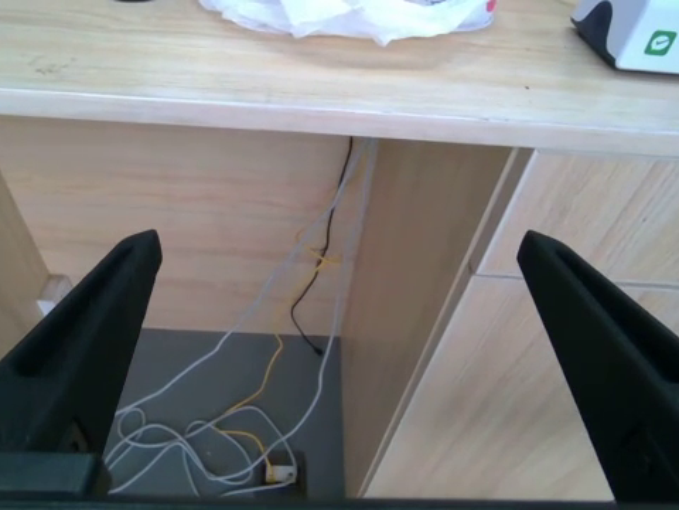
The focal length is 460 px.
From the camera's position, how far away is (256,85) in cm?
33.8

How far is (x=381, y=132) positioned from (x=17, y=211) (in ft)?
3.15

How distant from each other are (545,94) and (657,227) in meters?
0.17

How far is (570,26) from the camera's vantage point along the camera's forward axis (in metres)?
0.44

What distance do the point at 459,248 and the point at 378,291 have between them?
0.35 m

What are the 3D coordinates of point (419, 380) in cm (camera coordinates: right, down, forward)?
(9.4, 15.3, 56.8)

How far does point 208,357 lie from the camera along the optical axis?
120.6cm

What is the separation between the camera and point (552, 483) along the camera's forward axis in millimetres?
789

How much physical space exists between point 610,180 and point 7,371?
409mm

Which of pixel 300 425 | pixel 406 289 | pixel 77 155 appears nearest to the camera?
pixel 406 289

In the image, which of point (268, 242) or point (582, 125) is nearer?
point (582, 125)

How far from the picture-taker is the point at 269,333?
1.27 meters

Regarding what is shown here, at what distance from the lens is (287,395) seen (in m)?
1.17

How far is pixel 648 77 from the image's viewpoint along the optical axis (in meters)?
0.39

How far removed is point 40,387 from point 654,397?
107mm

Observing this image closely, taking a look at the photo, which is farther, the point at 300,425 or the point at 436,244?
the point at 300,425

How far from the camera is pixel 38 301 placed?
1.05 metres

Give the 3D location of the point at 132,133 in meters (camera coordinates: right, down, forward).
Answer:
(-0.393, -0.227, 0.855)

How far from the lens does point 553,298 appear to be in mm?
121

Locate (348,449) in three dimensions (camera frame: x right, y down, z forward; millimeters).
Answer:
(17, 438, 1036)

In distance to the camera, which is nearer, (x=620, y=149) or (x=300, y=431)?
(x=620, y=149)

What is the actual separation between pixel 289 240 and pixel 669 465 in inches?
38.50

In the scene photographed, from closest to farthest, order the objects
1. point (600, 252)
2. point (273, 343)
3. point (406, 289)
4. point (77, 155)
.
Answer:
point (600, 252), point (406, 289), point (77, 155), point (273, 343)
